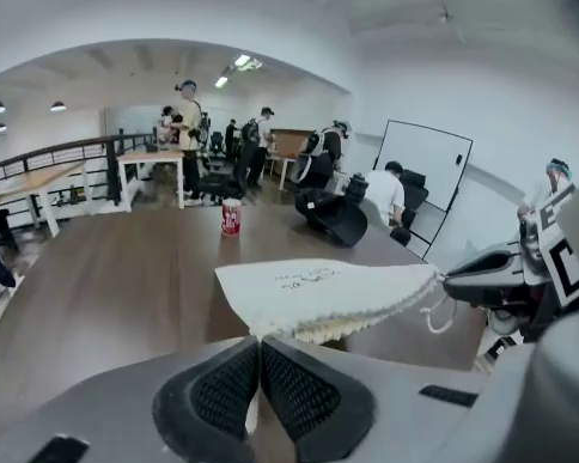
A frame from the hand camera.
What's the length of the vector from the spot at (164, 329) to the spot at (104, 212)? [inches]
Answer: 99.2 inches.
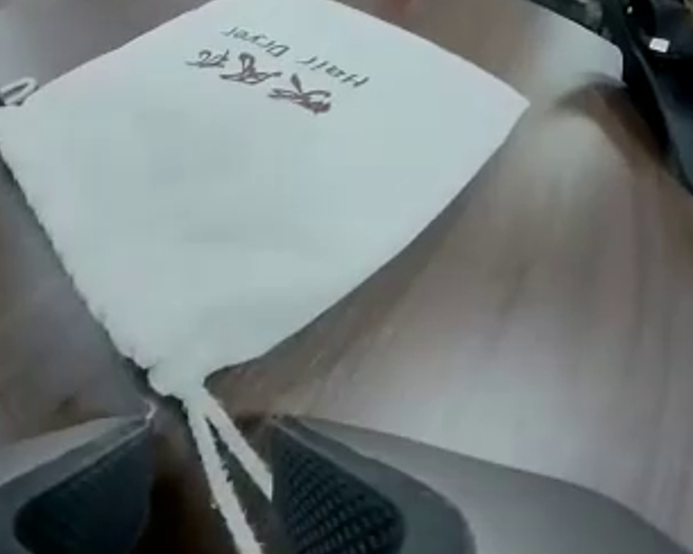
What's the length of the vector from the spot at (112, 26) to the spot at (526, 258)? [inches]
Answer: 15.4 inches.
